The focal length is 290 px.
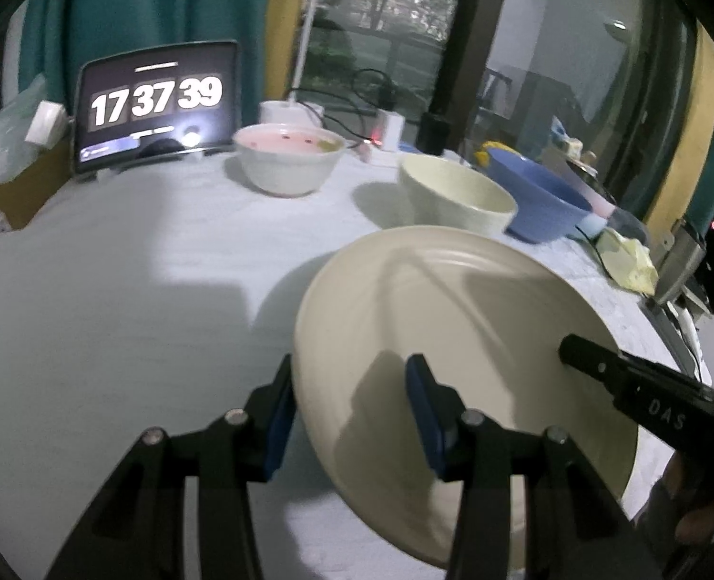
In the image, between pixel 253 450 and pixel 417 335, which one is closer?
pixel 253 450

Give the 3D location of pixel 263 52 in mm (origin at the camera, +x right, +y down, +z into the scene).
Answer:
(-135, -347, 305)

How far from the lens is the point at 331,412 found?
99 millimetres

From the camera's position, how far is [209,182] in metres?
0.28

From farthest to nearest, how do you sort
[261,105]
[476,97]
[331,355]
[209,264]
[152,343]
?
[476,97] > [261,105] > [209,264] > [152,343] > [331,355]

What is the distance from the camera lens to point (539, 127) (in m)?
0.61

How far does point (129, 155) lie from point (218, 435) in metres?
0.39

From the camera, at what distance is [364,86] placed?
50.2 centimetres

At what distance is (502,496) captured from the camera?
4.7cm

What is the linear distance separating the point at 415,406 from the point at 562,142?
1.979ft

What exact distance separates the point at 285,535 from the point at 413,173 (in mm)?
305

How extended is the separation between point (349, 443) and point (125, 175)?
15.54 inches

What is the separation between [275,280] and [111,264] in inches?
5.59

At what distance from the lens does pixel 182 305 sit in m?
0.16

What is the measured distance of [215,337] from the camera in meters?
0.15

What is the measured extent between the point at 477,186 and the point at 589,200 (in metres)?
0.22

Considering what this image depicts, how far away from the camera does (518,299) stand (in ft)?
0.59

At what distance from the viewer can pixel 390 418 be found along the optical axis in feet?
0.37

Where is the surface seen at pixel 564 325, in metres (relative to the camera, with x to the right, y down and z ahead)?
(0.143, 0.024, 0.164)

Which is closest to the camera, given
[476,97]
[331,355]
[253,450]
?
[253,450]

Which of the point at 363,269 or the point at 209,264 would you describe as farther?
the point at 209,264

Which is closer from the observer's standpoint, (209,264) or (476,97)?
(209,264)

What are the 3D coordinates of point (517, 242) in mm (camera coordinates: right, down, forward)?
(204, -60, 328)
